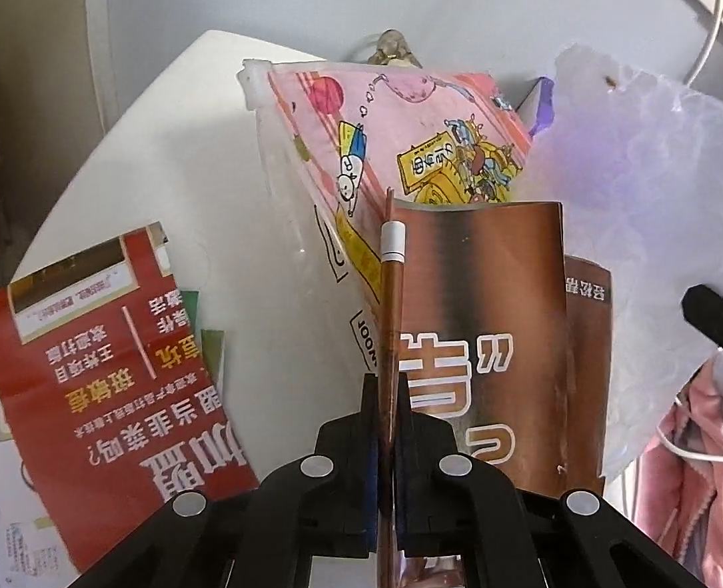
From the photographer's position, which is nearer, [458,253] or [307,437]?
[458,253]

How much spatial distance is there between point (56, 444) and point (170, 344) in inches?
2.70

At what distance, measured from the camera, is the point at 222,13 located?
26.0 cm

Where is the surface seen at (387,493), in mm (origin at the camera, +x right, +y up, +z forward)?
(6, -49, 92)

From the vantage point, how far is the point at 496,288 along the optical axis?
0.141 meters

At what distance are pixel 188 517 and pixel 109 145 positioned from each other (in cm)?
22.1

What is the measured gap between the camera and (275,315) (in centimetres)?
18.8

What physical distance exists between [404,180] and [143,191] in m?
0.143

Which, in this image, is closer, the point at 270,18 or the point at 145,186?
the point at 145,186

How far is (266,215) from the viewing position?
21.0cm

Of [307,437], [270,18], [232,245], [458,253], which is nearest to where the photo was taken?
[458,253]

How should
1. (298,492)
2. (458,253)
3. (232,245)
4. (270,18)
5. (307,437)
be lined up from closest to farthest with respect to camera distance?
(298,492)
(458,253)
(307,437)
(232,245)
(270,18)

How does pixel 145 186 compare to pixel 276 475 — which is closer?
pixel 276 475

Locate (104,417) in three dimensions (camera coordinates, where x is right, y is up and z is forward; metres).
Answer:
(-0.105, -0.050, 0.138)

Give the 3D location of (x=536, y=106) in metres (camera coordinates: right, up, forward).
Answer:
(0.121, 0.131, 0.246)

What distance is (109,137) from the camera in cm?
20.2

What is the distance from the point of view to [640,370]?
0.506 ft

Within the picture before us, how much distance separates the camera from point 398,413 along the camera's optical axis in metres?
0.101

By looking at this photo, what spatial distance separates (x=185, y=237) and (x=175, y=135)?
76 millimetres

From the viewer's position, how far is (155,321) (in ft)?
0.513

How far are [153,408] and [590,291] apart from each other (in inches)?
7.23

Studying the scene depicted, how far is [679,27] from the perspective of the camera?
7.45 inches

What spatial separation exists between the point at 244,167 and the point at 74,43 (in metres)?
0.244
